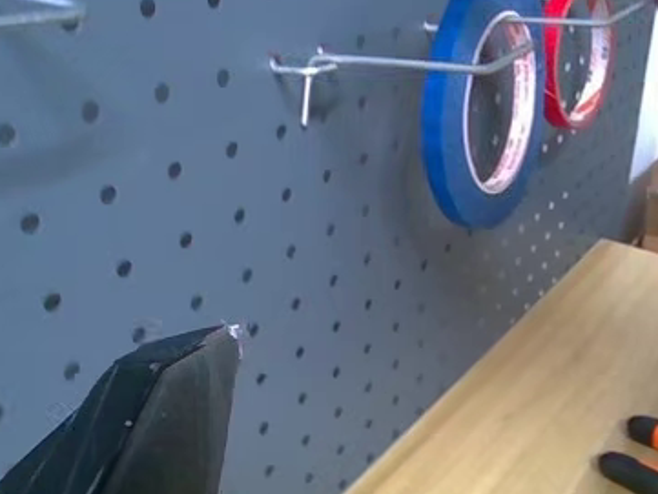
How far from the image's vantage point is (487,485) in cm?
37.6

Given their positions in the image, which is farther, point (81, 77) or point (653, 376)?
point (653, 376)

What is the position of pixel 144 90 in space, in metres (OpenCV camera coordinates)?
(-0.057, -0.049, 0.240)

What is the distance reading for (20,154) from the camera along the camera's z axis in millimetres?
214

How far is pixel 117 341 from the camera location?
0.843 ft

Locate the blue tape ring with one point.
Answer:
[480, 95]

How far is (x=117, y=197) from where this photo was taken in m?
0.242

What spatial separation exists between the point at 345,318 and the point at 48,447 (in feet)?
0.946

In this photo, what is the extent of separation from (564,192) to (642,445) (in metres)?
0.233

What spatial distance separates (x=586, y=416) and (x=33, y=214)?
1.079ft

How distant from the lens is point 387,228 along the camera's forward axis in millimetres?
365

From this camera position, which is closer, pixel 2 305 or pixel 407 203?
pixel 2 305

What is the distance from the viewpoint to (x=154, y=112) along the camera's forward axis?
9.61 inches

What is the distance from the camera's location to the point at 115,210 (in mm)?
243

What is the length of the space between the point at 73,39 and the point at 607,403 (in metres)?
0.356

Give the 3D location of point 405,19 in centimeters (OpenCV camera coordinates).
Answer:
(3.5, -10.4, 33.2)

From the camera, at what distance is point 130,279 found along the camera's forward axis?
25.4cm
